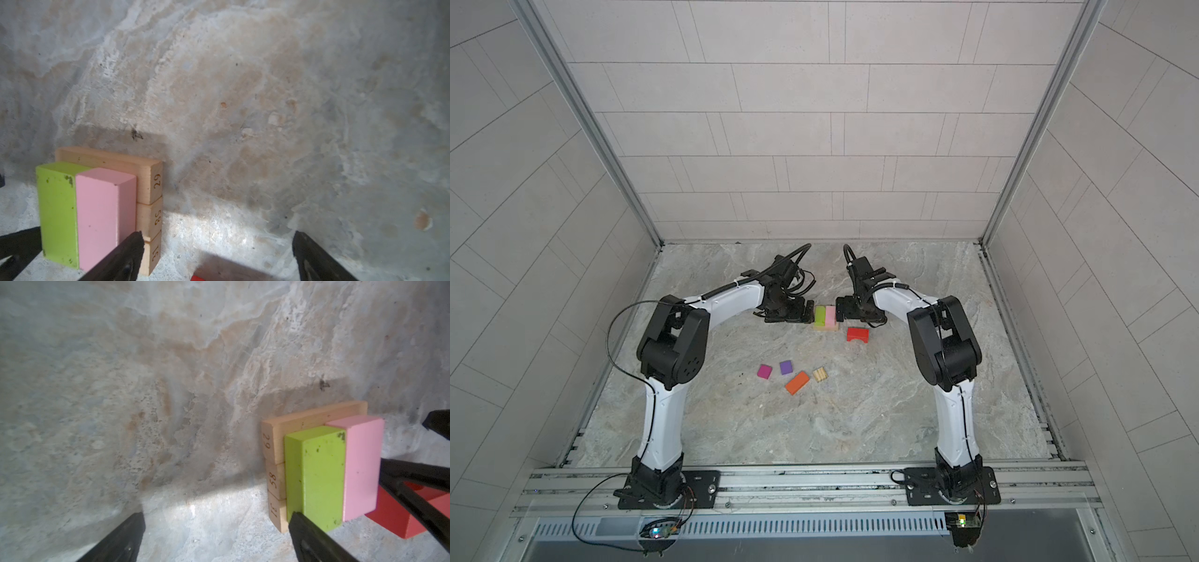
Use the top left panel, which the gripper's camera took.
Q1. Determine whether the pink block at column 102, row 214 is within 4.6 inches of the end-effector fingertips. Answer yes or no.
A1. yes

